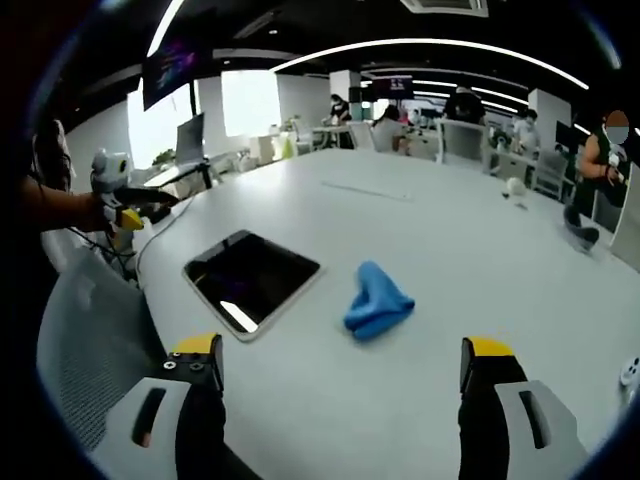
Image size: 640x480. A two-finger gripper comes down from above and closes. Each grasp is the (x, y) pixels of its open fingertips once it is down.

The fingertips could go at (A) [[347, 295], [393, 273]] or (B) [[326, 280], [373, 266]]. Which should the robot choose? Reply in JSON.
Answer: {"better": "A", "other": "slips"}

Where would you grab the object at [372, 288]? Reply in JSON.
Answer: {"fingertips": [[349, 289], [411, 291]]}

